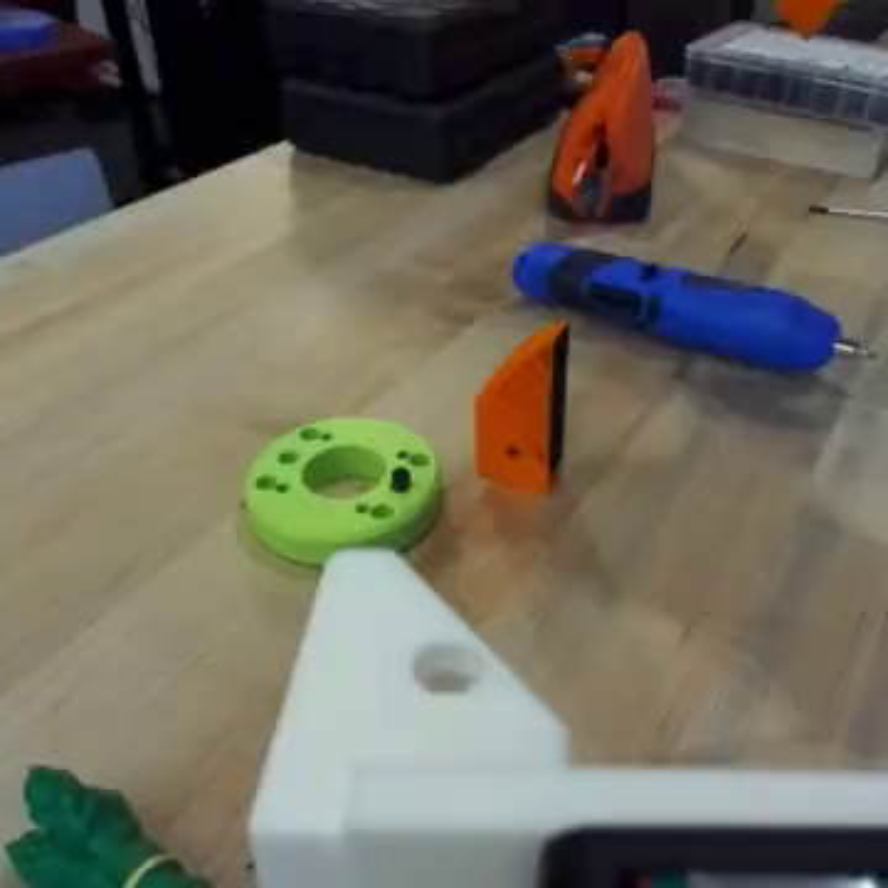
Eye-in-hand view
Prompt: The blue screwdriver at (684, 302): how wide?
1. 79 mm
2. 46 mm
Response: 2

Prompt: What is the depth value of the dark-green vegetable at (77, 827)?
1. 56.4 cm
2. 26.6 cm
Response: 2

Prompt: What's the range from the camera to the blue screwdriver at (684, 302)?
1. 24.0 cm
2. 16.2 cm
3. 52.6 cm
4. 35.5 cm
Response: 3

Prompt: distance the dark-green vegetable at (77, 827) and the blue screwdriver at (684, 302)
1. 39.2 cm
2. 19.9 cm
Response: 1

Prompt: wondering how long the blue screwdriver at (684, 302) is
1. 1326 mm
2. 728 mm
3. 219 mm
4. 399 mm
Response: 3

